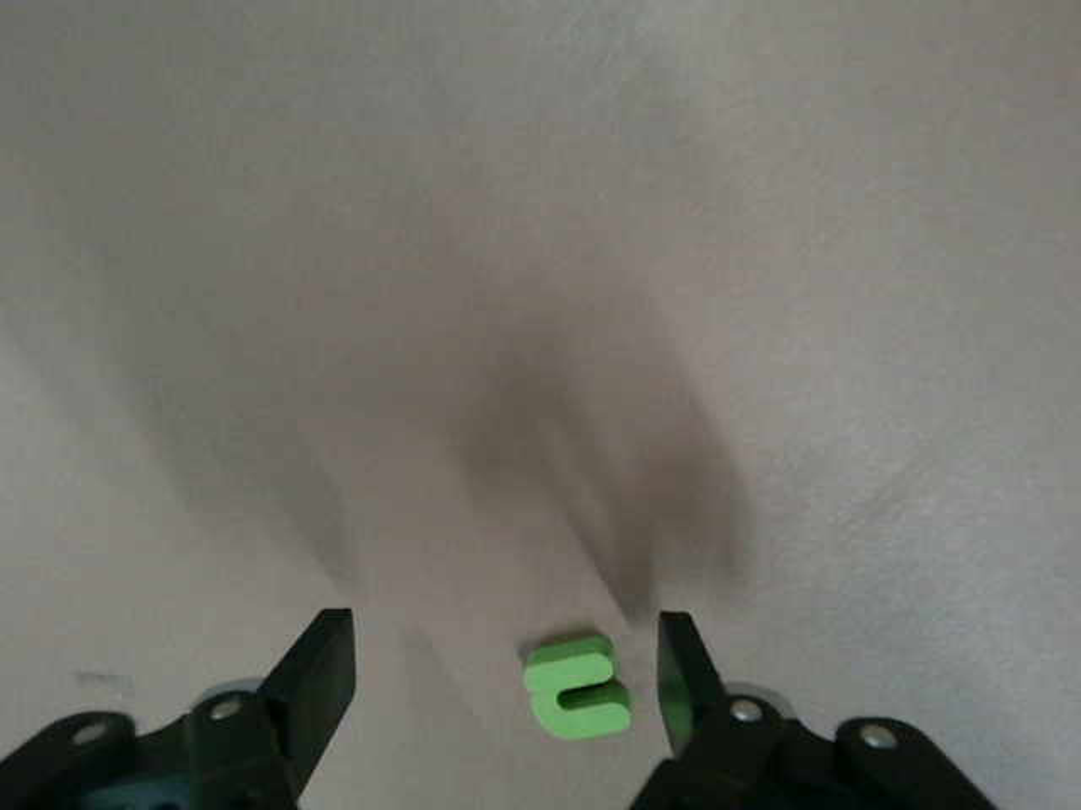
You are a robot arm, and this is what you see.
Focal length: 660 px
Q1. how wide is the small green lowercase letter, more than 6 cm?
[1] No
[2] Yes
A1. [1]

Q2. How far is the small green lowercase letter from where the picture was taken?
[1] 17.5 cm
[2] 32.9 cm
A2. [1]

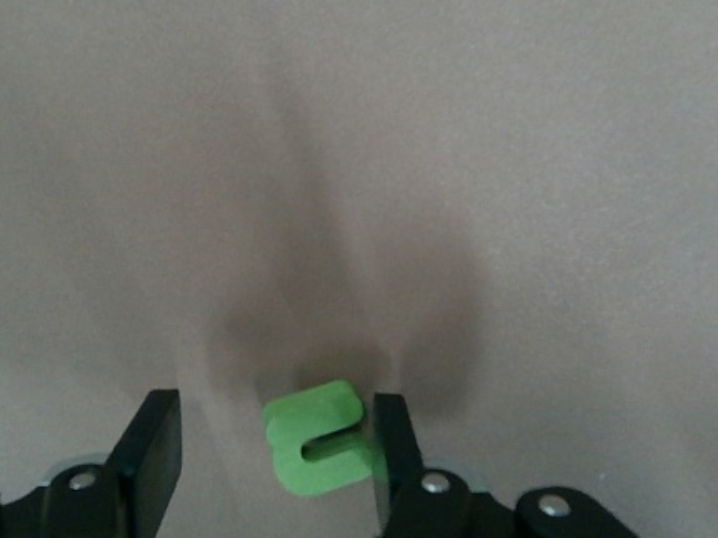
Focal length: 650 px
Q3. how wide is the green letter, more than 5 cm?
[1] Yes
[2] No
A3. [2]

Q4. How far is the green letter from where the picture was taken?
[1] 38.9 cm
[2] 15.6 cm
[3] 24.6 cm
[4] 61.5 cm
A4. [2]

